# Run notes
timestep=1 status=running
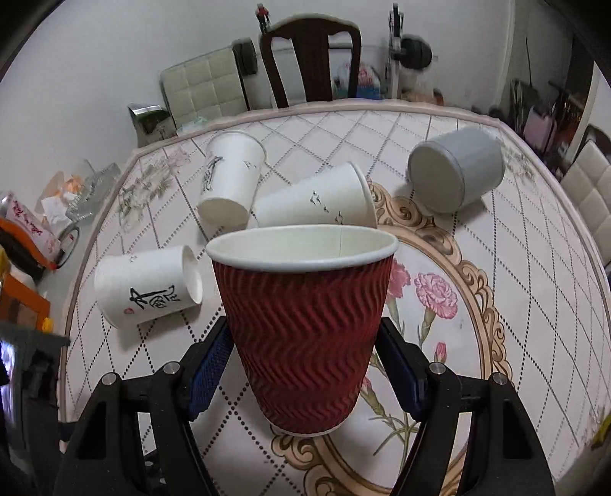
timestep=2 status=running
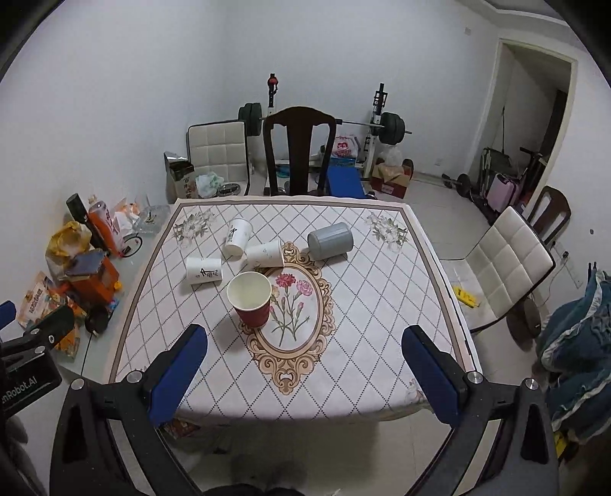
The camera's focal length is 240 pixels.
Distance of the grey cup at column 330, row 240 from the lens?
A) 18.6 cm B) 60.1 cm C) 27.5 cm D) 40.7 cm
B) 60.1 cm
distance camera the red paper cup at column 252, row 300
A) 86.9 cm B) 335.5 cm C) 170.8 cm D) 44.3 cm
D) 44.3 cm
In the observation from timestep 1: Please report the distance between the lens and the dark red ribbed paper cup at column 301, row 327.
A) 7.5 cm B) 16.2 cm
A) 7.5 cm
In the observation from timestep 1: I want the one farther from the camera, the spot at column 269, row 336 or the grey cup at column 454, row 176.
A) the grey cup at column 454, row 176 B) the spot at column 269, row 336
A) the grey cup at column 454, row 176
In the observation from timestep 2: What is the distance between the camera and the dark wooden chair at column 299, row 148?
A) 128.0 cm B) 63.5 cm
A) 128.0 cm
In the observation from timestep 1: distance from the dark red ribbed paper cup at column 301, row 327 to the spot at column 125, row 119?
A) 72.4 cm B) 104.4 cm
B) 104.4 cm
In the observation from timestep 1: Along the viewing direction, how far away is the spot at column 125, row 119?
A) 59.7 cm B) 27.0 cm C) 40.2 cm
A) 59.7 cm
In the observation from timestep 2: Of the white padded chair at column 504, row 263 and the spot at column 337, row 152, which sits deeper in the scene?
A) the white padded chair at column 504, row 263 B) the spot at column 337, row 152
B) the spot at column 337, row 152
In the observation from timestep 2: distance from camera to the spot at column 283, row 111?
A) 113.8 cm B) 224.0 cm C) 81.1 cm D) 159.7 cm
A) 113.8 cm
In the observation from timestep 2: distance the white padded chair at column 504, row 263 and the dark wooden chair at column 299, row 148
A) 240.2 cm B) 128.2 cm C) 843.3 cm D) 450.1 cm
B) 128.2 cm
